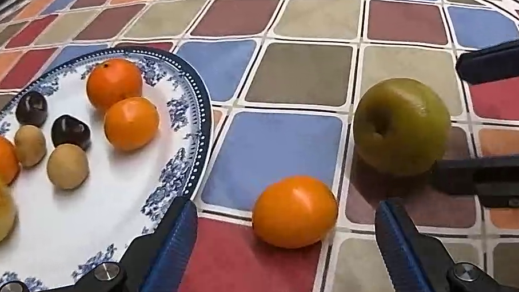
1. Suppose the image is cut down the middle and the two halves trade places. Would the small tan round fruit seen at (68, 168) then sit in the right-hand half?
yes
2. Of two statements, 'the small tan round fruit seen at (68, 168) is left of the centre' and 'the small tan round fruit seen at (68, 168) is right of the centre', which is false, the first or the second?
the second
